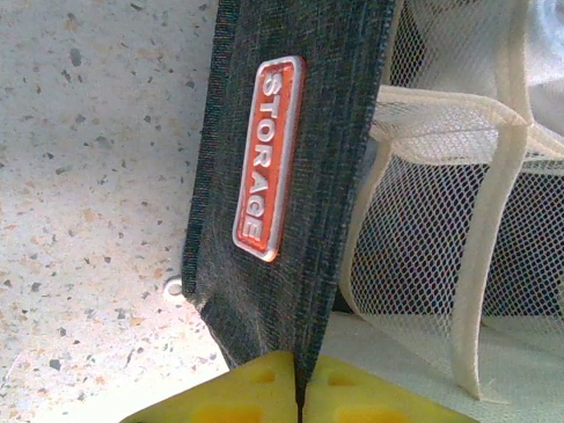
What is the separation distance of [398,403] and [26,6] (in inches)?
6.11

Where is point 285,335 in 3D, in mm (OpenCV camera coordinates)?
(1, 25, 92)

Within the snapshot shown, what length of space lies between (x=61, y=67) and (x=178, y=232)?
67mm

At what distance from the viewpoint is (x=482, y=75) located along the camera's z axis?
135 mm

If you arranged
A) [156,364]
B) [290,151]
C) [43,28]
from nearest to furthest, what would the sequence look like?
1. [290,151]
2. [43,28]
3. [156,364]

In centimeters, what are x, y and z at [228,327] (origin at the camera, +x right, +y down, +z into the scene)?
(-1.5, 3.3, 12.8)

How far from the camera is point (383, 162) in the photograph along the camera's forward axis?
174 mm

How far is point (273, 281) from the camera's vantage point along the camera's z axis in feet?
0.328

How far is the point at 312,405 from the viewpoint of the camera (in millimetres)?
68

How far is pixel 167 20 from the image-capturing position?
0.519 feet

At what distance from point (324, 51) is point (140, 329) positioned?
0.126m

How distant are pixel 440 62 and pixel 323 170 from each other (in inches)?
3.40

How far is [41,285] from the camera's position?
154mm

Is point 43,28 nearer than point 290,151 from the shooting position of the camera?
No

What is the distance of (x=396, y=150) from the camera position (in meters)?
0.168

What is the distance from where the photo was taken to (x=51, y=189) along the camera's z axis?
15.2cm

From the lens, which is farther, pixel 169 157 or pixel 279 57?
pixel 169 157

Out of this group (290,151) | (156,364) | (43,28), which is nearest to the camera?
(290,151)

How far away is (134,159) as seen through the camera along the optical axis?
160 mm

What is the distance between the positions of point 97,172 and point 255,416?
11.5cm

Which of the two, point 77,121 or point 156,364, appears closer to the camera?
point 77,121

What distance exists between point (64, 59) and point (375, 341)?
0.453 feet

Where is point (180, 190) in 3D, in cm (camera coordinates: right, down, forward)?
(-3.7, -0.8, 16.7)
